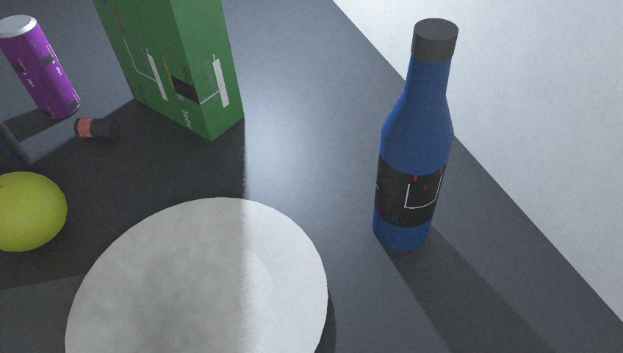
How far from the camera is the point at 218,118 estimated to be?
563 mm

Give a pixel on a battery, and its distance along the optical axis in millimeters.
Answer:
[96,128], 567 millimeters

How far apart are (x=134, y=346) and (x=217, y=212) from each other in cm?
15.2

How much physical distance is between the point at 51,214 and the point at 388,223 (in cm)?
34.1

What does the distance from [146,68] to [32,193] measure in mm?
209

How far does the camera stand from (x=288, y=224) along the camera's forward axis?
0.457 metres

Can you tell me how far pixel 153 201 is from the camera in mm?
507

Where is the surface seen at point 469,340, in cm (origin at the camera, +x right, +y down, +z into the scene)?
(13.9, 14.4, 38.3)

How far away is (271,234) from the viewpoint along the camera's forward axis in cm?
45.3

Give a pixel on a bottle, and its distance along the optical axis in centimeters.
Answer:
(416, 140), 34.1 centimeters

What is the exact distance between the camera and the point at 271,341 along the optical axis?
381mm

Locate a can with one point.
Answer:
[37, 66]

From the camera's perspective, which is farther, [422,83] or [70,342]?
[70,342]

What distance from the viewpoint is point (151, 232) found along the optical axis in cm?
46.1

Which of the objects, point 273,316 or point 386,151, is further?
point 273,316

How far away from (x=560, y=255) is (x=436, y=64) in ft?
0.866

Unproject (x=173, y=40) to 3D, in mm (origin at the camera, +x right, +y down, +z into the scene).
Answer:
(-150, -148, 471)

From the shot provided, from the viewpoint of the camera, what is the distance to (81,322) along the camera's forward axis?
39.4 cm

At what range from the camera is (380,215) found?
1.398 ft

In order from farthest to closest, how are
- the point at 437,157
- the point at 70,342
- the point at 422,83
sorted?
1. the point at 70,342
2. the point at 437,157
3. the point at 422,83
